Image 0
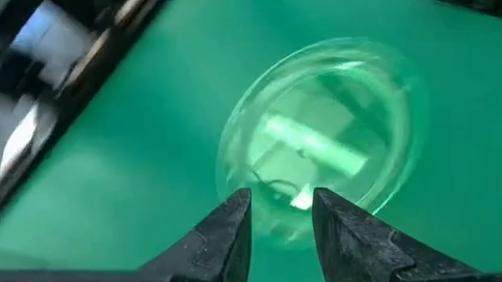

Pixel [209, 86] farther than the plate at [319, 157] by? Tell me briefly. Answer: Around 13.2 cm deeper.
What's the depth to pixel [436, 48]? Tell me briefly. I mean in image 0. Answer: Depth: 22.8 cm.
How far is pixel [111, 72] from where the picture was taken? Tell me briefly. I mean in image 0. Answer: Depth: 55.6 cm.
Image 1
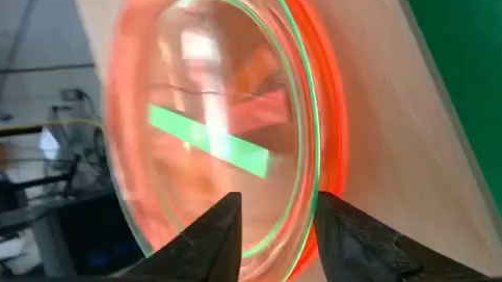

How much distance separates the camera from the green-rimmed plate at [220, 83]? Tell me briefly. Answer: About 15.8 cm from the camera.
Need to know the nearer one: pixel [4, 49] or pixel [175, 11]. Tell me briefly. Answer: Pixel [175, 11] is closer to the camera.
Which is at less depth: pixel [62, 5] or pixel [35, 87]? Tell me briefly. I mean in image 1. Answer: Pixel [62, 5], I think.
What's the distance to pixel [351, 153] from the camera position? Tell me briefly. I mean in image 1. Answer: 12.0 cm or so.
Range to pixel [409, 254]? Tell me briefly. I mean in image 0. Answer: It's about 6.3 cm away.
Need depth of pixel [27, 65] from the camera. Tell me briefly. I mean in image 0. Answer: Its depth is about 50.1 cm.
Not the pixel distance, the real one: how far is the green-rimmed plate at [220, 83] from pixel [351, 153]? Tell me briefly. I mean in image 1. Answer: Close to 7.1 cm.
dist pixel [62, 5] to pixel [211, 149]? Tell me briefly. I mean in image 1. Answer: Estimated: 285.1 cm.
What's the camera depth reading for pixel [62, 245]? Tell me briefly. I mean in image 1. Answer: Approximately 190.0 cm.
